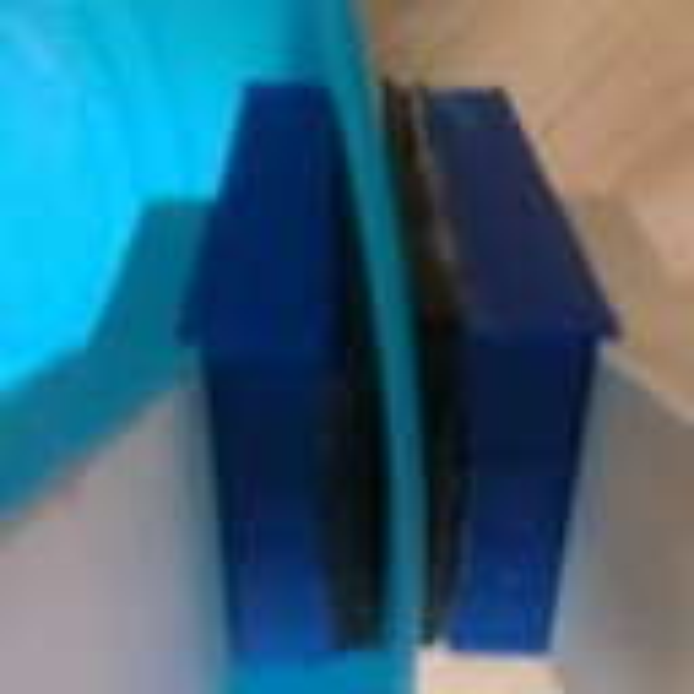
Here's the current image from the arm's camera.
- measured depth of the spot at (626, 165): 14 centimeters.
- the spot at (637, 40) distance from the spot at (637, 187): 2 centimeters.
- the spot at (626, 165) distance from the spot at (664, 105): 1 centimeter.
- the spot at (647, 192) depth (from camera): 14 centimeters.
- spatial distance the spot at (604, 127) to the spot at (626, 176): 1 centimeter.
- camera range to the spot at (637, 40): 13 centimeters.
- range to the spot at (604, 127): 13 centimeters.
